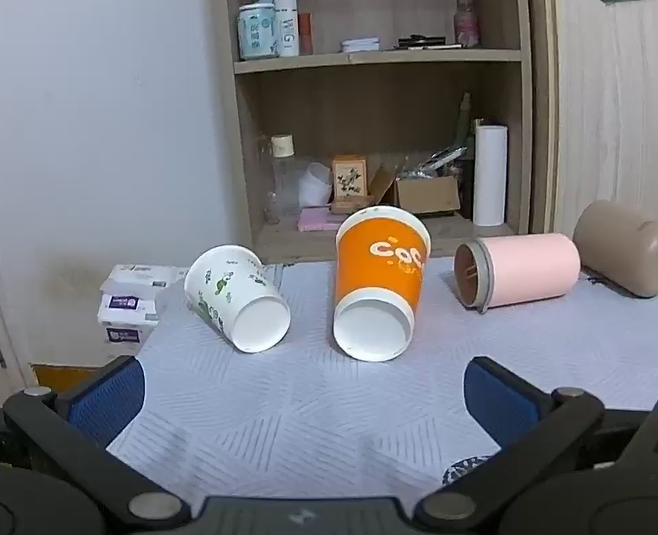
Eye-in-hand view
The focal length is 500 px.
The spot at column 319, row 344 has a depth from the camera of 40.7 centimetres.
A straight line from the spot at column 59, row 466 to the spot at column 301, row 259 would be 77.6 centimetres long.
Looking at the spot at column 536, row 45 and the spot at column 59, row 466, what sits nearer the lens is the spot at column 59, row 466.
